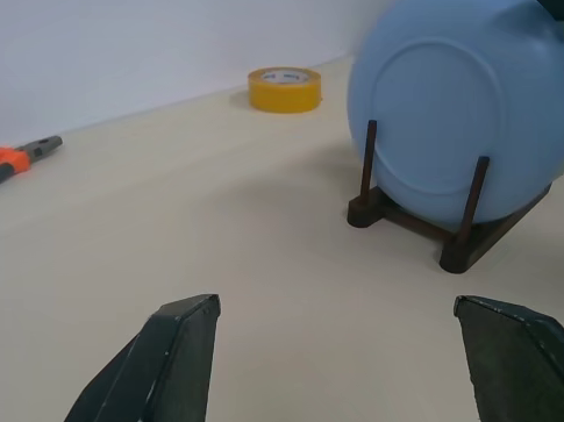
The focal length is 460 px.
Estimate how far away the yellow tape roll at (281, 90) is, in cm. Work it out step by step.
Real span ≈ 10.0 cm
Endpoints: (249, 90), (320, 90)
Span in the image = 320 − 249 = 71 px
Distance from the camera = focal length × real span / span in the image = 460 × 10.0 / 71 = 64.8 cm
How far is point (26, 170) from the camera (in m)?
0.472
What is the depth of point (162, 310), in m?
0.082
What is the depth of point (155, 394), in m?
0.063
